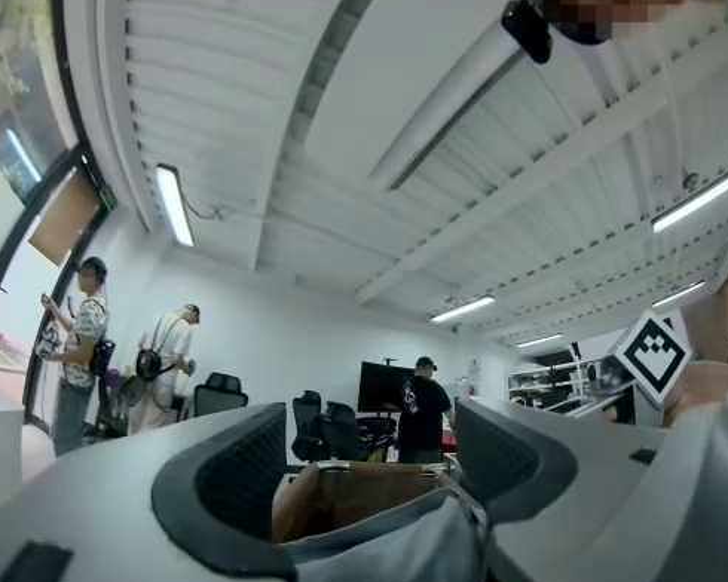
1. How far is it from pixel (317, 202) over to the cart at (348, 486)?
2.24 metres
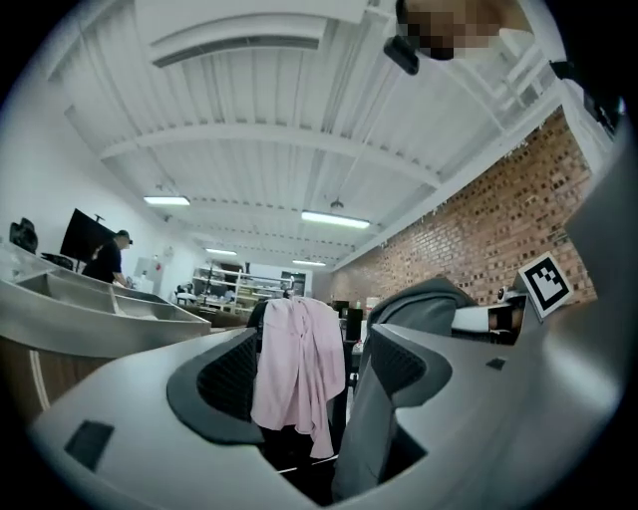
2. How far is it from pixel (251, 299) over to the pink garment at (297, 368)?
4.77 metres
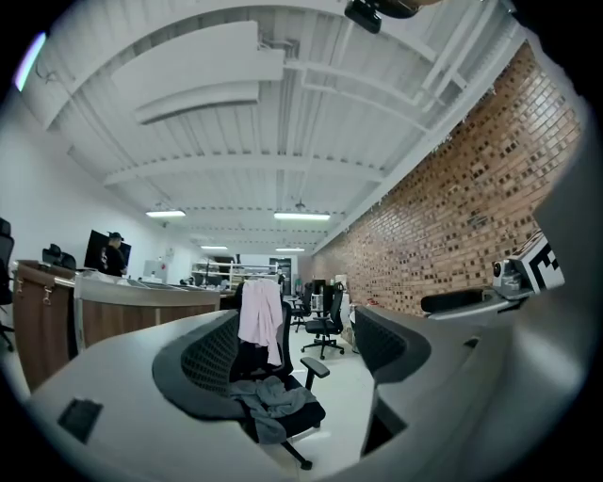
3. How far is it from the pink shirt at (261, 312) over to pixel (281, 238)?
4.13 metres
